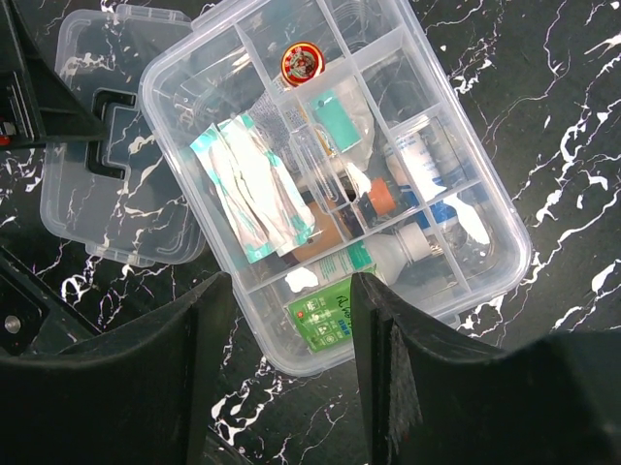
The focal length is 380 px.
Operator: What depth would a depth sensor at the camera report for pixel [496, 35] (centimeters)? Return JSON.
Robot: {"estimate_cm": 30.3}
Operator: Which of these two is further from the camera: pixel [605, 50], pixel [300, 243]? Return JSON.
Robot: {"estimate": "pixel [605, 50]"}
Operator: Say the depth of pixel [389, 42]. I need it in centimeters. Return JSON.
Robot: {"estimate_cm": 20.3}
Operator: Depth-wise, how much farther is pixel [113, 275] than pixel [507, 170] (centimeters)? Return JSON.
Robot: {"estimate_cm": 7.9}
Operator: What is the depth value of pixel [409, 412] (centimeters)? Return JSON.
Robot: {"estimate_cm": 6.9}
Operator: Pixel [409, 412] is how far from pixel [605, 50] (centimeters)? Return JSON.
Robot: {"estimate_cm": 34.9}
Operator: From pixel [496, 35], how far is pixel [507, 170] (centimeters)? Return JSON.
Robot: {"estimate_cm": 10.8}
